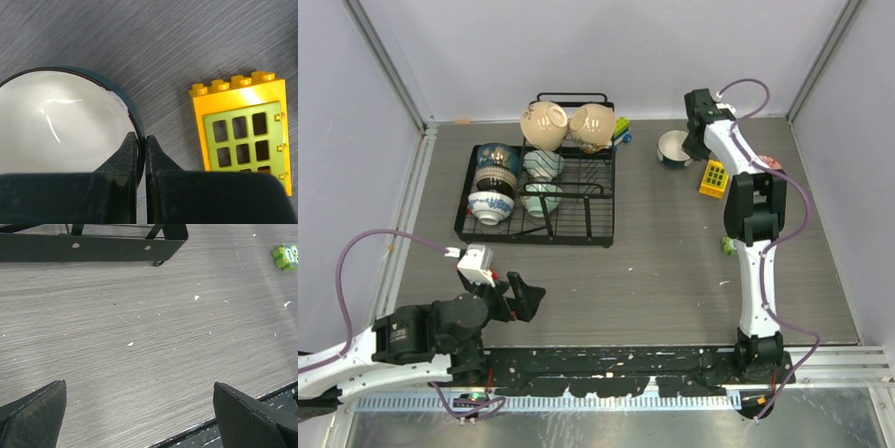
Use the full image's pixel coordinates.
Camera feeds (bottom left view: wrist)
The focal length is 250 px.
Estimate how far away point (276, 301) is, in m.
0.499
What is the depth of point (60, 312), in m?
0.315
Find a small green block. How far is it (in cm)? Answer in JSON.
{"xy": [287, 257], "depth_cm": 51.8}
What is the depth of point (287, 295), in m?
0.520
